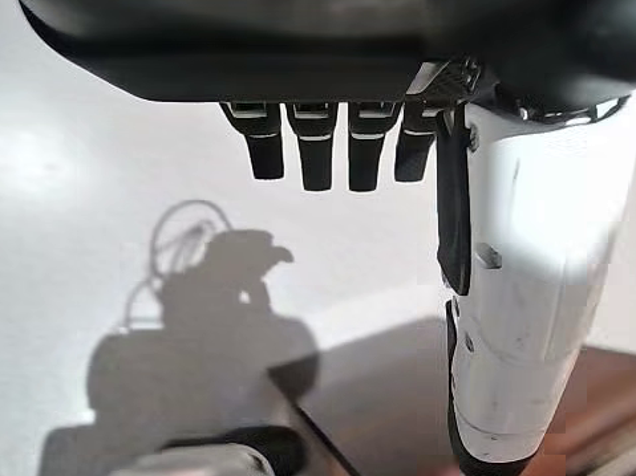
Determine whether the spot at pixel <159, 413> or the spot at pixel <634, 382> is closer to the camera. Answer in JSON.
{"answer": "spot at pixel <634, 382>"}
In three-dimensional space, how far apart are the spot at pixel <306, 211> and the spot at pixel <231, 394>? (Unit: centimetres) Answer in JSON.
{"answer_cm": 25.8}
Roughly how far is the spot at pixel <159, 243> from the spot at pixel <634, 382> in the actual scene? (Unit: centimetres) Answer in JSON.
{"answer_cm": 51.1}
How far away from the viewer does the spot at pixel <76, 150> sit? (Unit: centimetres) Answer in JSON.
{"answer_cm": 55.9}
What's the distance to the spot at pixel <231, 394> from the camera position? (Unit: centimetres) Answer in JSON.
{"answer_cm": 55.9}
Q: distance between the spot at pixel <76, 150> and the spot at pixel <159, 413>? (Unit: centimetres) Answer in JSON.
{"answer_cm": 33.9}
